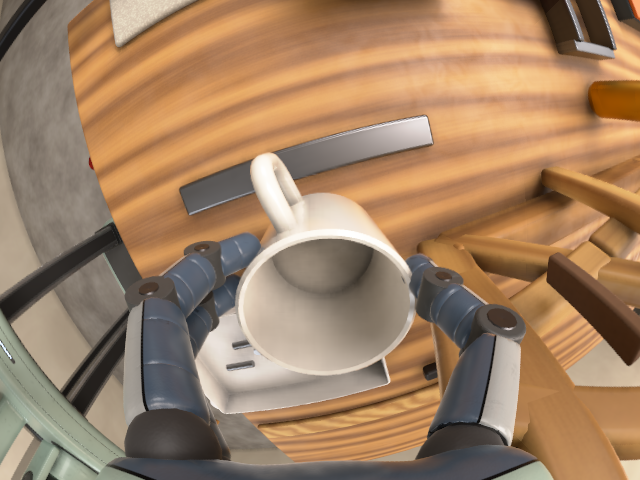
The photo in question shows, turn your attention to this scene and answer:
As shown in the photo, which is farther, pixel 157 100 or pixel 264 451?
pixel 264 451

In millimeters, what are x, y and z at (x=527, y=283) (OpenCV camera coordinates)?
(327, 68, 321)

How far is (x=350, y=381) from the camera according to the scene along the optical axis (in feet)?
1.096

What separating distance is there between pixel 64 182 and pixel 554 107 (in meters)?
1.988

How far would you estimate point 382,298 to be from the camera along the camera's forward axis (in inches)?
6.40

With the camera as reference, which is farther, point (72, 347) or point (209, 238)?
point (72, 347)

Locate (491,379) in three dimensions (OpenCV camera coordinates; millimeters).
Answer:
(43, 35, 50)

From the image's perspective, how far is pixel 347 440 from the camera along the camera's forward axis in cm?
44.4

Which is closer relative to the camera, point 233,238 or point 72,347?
point 233,238

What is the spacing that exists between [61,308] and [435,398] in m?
2.380

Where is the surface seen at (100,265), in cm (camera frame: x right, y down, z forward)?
(-131.9, 15.3, 119.4)

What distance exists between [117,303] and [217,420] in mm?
1167

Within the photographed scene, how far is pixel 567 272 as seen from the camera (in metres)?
0.107

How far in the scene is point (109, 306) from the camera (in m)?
1.297

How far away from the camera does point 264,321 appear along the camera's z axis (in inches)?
5.80

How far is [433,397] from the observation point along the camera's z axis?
1.259 feet

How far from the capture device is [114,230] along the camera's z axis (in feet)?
2.806

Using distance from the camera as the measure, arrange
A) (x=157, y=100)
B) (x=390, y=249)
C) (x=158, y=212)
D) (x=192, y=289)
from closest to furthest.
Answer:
1. (x=192, y=289)
2. (x=390, y=249)
3. (x=157, y=100)
4. (x=158, y=212)

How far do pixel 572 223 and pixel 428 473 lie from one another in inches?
15.14

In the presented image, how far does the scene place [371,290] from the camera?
18.1 cm

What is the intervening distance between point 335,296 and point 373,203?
0.374ft

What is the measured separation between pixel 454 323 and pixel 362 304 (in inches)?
3.91

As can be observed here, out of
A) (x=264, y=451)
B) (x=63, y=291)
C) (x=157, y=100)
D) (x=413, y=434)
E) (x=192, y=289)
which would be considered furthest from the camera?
(x=264, y=451)
